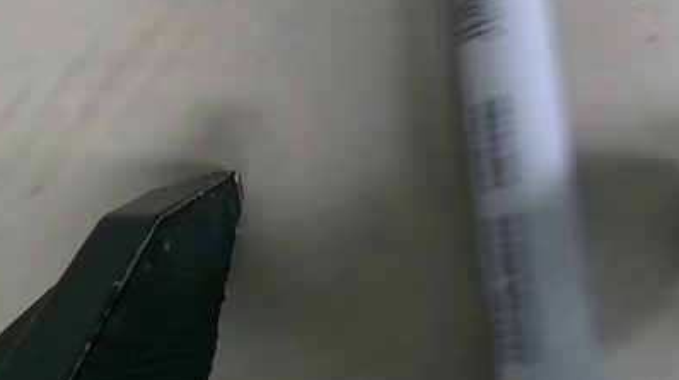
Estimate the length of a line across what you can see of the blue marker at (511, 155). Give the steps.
True span ≈ 1.6 cm
Edges: (468, 161), (570, 149)
Apparent span = √((570 − 468)² + (161 − 149)²) = 103 px
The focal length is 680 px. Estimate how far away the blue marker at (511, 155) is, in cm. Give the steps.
Depth = focal length × true span ÷ apparent span = 680 × 1.6 ÷ 103 = 10.6 cm
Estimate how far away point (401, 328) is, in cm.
10.0
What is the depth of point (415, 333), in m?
0.100
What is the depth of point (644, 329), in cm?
10.0
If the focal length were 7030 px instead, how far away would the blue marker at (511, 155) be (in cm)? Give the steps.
Depth = focal length × true span ÷ apparent span = 7030 × 1.6 ÷ 103 = 109.2 cm
